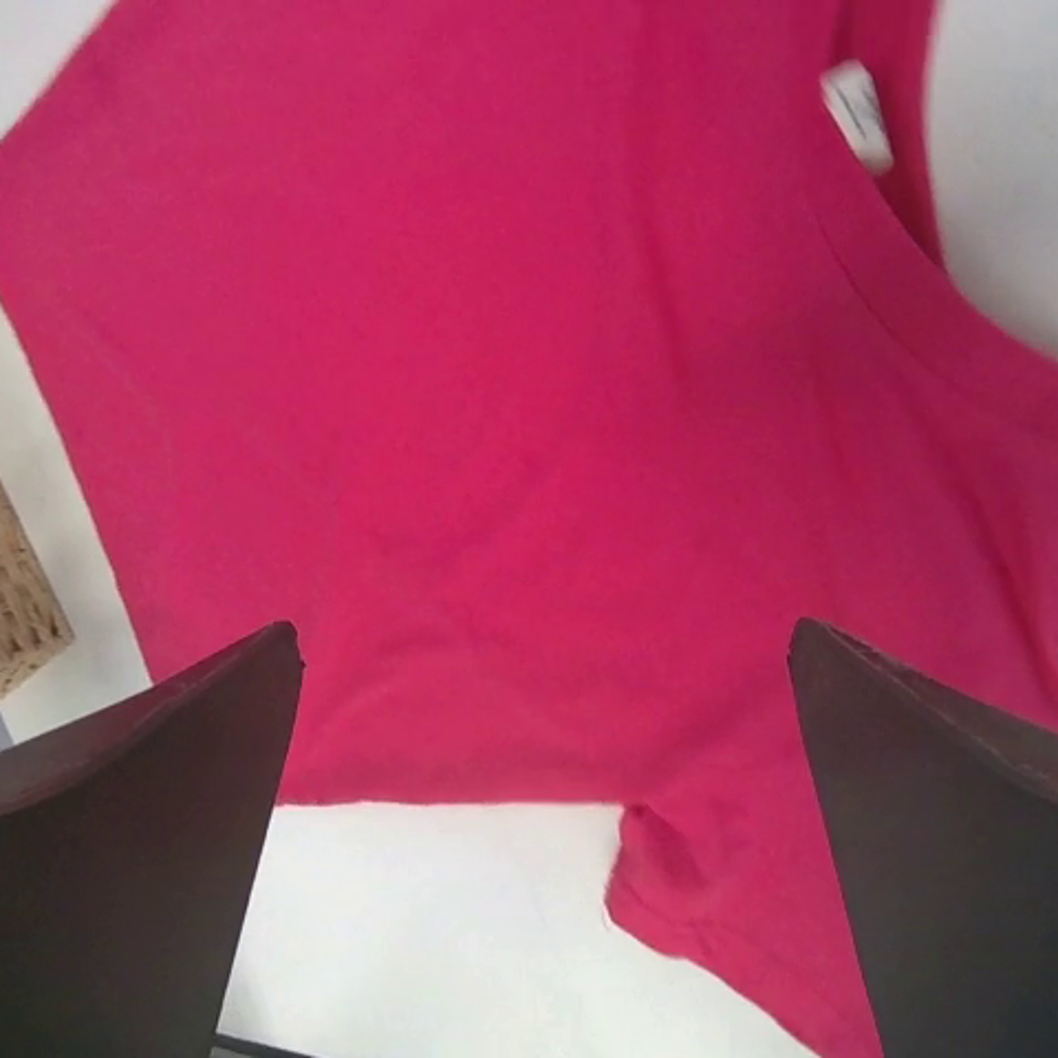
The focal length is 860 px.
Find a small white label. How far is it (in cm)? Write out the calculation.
Location: (854, 111)
Edge pixels: (842, 68), (869, 168)
Apparent size = sqrt((869 - 842)^2 + (168 - 68)^2) = 104 px
Actual size ≈ 2.8 cm
Depth = focal length * actual size / apparent size = 860 * 2.8 / 104 = 23.2 cm
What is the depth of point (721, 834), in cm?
34.0
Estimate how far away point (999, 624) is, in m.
0.262
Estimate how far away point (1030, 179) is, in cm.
22.9
